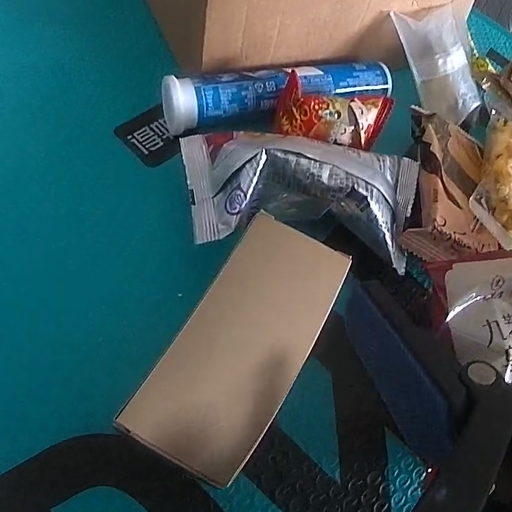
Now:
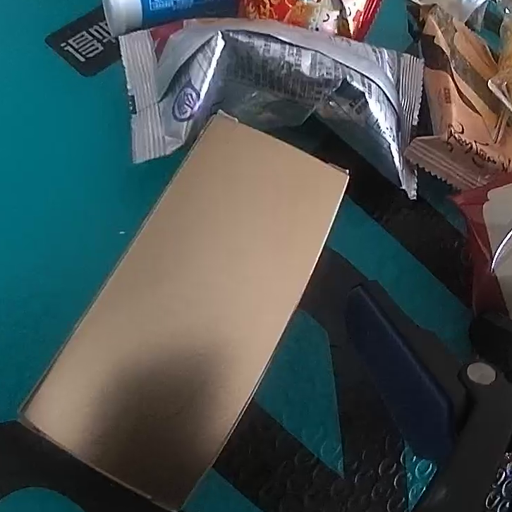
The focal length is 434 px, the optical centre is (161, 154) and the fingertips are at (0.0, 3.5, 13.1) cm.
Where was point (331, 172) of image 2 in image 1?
[338, 257]
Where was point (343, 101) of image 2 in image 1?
[351, 202]
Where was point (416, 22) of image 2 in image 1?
[417, 128]
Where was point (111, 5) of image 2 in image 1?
[172, 109]
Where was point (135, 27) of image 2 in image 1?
[191, 129]
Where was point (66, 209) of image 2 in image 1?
[137, 275]
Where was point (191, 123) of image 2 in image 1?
[239, 216]
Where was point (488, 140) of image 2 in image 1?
[466, 230]
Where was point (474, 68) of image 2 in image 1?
[462, 168]
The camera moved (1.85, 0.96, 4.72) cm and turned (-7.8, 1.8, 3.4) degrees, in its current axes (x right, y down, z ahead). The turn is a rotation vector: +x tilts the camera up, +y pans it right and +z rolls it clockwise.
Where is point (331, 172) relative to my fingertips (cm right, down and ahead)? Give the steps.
Same point in image 1: (338, 257)
Lens distortion: too large to triangulate
Depth: about 11.6 cm
Right of the camera: about 4.8 cm
Down from the camera: about 0.5 cm
Offset = (right, down, depth) - fingertips = (4.8, 0.5, 11.6) - (0.0, 3.5, 13.1) = (4.8, -3.0, -1.5) cm
Between the fingers? no
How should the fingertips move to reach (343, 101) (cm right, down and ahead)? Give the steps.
Same point in image 1: (351, 202)
Lens distortion: too large to triangulate
Depth: about 13.2 cm
Right of the camera: about 5.9 cm
Down from the camera: about -1.7 cm
Offset = (right, down, depth) - fingertips = (5.9, -1.7, 13.2) - (0.0, 3.5, 13.1) = (5.9, -5.2, 0.1) cm
Between the fingers? no
